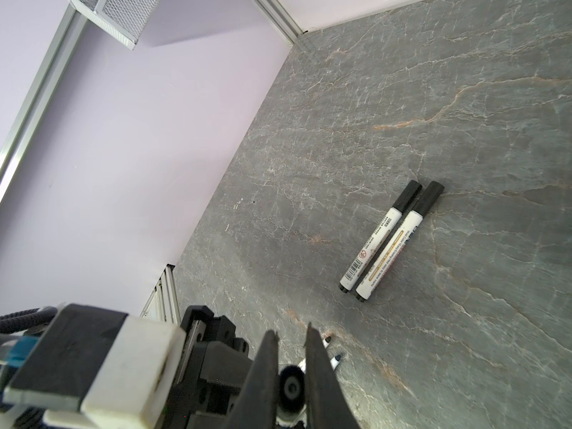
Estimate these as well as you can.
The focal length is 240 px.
Let me know how far beyond pixel (x=156, y=368) pixel (x=19, y=243) sits along the viewing direction.
A: 25 cm
B: 46 cm
Answer: B
camera to pixel (x=479, y=204) distance pls
A: 14 cm
B: 21 cm
Answer: B
Between pixel (x=451, y=376) and pixel (x=161, y=96), which is further from where the shot was taken?
A: pixel (x=161, y=96)
B: pixel (x=451, y=376)
Answer: A
Please compare pixel (x=486, y=371) and pixel (x=520, y=67) and say which is nearer to the camera.
A: pixel (x=486, y=371)
B: pixel (x=520, y=67)
Answer: A
Find the distance between pixel (x=19, y=243) and pixel (x=520, y=67).
A: 148 cm
B: 90 cm
Answer: B
what's the real distance pixel (x=479, y=204) to pixel (x=451, y=376)
A: 29 cm
B: 61 cm
C: 6 cm
D: 14 cm
Answer: D
